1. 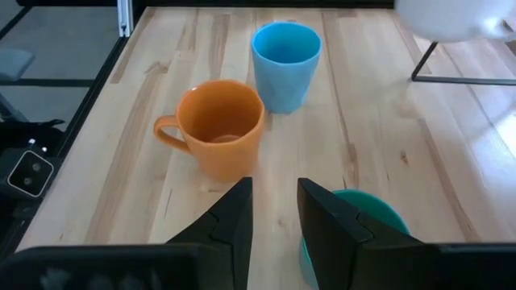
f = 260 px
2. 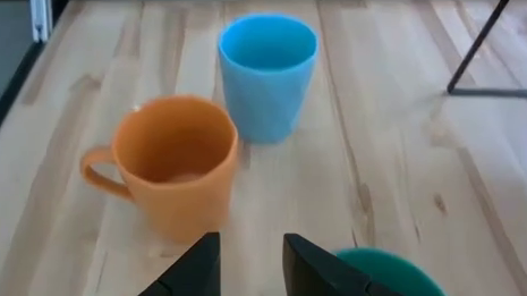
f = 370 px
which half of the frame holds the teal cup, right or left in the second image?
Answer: right
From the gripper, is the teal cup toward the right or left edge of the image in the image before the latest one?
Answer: right
